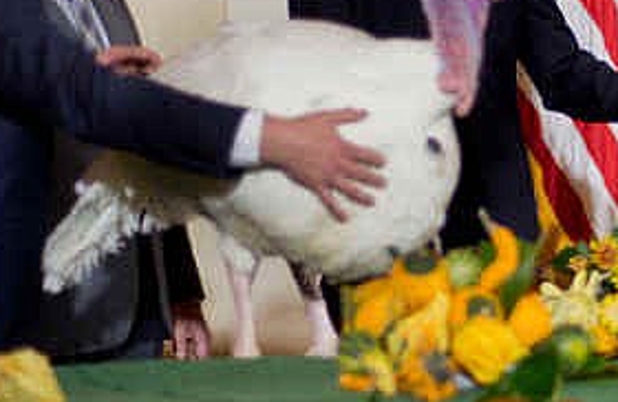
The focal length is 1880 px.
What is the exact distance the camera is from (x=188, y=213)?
234cm

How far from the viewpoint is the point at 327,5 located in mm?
2945

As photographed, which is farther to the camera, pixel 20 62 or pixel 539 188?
pixel 539 188

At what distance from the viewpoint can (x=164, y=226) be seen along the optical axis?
7.82ft

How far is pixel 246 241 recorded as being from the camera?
231 centimetres

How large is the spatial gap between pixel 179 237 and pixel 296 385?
0.81m

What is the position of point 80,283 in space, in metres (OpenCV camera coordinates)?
(-0.30, 0.11, 2.55)

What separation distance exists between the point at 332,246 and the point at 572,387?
324 mm

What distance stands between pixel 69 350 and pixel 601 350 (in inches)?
28.8

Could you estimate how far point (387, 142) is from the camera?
2157 millimetres

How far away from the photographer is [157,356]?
2859mm

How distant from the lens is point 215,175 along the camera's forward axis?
219 cm

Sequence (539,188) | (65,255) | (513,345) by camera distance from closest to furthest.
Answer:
(513,345) → (65,255) → (539,188)

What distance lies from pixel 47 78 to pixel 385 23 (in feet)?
2.82

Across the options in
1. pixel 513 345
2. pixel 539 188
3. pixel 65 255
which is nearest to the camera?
pixel 513 345

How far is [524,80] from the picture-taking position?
5112mm

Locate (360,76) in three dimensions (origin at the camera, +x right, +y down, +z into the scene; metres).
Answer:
(0.06, -0.14, 2.18)

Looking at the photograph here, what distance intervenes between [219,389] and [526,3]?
1.09 metres

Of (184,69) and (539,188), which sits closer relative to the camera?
(184,69)

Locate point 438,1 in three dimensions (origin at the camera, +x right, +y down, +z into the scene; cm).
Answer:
(15, -24, 224)

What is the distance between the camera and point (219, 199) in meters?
2.26

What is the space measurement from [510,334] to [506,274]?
98 mm
